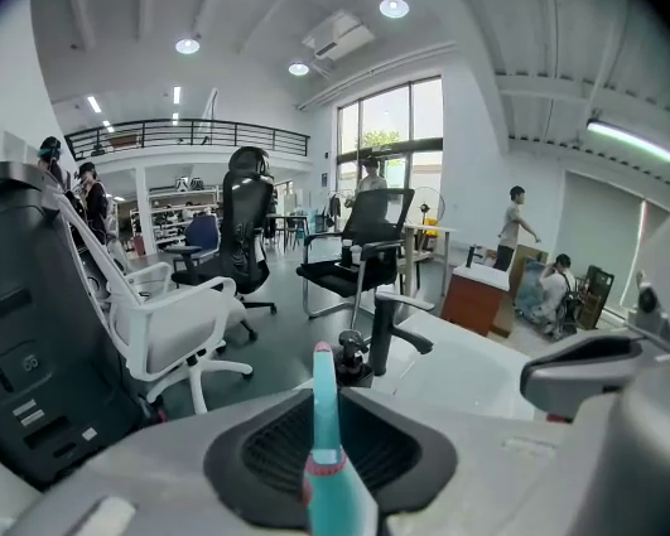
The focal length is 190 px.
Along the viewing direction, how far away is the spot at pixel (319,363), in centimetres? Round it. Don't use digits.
Twelve centimetres
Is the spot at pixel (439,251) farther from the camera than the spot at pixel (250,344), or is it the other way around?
The spot at pixel (439,251)
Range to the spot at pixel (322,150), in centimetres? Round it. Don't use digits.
Five hundred twenty-seven centimetres
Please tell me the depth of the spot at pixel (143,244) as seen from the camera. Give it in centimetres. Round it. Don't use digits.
Three hundred fifty-one centimetres
